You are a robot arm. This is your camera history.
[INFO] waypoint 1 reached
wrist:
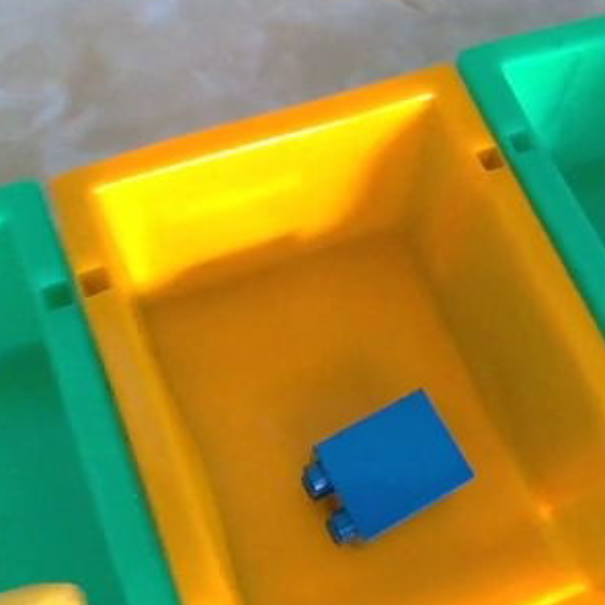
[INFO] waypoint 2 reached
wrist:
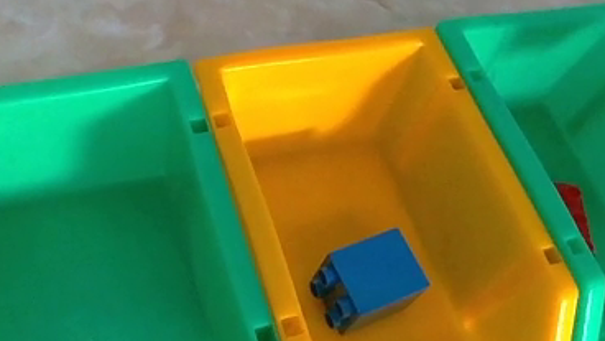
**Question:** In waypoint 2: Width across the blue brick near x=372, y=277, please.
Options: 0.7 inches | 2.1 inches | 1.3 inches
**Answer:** 1.3 inches

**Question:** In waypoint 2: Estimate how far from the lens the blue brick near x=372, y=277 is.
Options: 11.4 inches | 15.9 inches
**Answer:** 11.4 inches

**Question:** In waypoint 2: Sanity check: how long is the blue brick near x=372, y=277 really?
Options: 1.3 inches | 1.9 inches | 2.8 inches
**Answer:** 1.9 inches

